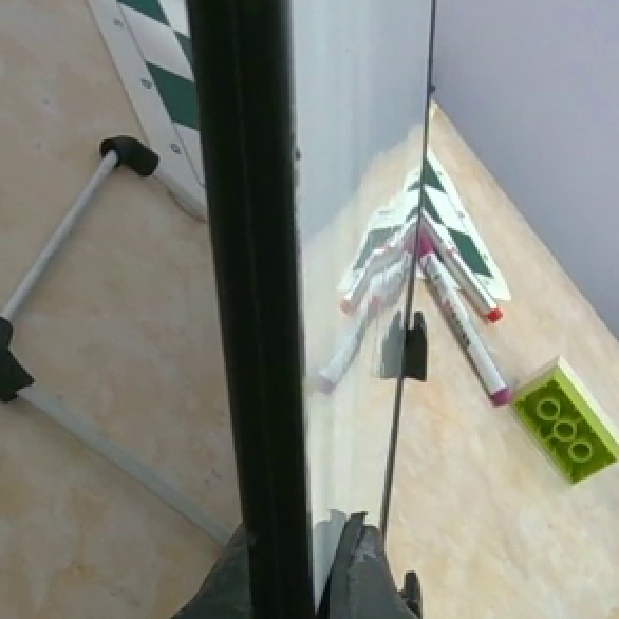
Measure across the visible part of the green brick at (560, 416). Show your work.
Real size ≈ 7.0 cm
Opposite edges: (533, 377), (598, 470)
Size in pixels = √((598 − 533)² + (470 − 377)²) = 113 px
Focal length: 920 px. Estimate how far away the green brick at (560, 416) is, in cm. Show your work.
Depth = focal length × real size / size in pixels = 920 × 7.0 / 113 = 57.0 cm
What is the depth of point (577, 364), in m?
0.686
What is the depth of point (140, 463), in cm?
28.5
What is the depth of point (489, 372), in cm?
52.5
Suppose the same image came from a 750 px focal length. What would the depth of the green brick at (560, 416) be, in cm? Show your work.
Depth = focal length × real size / size in pixels = 750 × 7.0 / 113 = 46.5 cm
